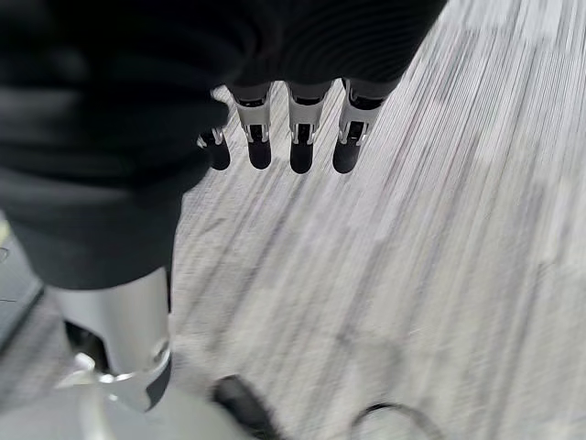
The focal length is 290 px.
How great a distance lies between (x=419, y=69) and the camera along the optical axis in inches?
22.93

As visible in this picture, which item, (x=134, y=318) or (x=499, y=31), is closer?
(x=134, y=318)

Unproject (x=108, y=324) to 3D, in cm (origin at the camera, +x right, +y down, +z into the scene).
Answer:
(-3.6, 1.9, 6.1)

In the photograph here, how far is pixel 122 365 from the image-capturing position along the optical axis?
6.7 centimetres

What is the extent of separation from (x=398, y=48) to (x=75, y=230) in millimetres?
83

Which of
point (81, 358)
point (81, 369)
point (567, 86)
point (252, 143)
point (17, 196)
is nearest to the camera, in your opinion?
point (17, 196)

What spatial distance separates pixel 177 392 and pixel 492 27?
35.63 inches

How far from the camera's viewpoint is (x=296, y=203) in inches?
19.86

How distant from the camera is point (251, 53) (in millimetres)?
63

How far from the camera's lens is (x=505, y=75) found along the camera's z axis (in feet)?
1.843

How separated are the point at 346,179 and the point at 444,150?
0.184 meters

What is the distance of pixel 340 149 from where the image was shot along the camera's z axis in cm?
15.8

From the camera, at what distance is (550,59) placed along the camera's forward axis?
0.566 m

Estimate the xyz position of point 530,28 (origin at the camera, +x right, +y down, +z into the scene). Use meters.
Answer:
(0.526, -0.427, 0.592)

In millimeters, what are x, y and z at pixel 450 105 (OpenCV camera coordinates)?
(326, -243, 551)

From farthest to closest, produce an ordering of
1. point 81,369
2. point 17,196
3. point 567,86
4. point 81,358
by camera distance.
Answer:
point 567,86, point 81,369, point 81,358, point 17,196

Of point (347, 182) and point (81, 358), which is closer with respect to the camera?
point (81, 358)

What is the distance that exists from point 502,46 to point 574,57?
14.2 cm

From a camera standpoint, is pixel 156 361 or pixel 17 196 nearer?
pixel 17 196

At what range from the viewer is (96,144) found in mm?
44

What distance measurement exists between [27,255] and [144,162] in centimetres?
2.8

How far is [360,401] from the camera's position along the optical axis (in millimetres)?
414

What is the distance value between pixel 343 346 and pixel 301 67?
429 millimetres
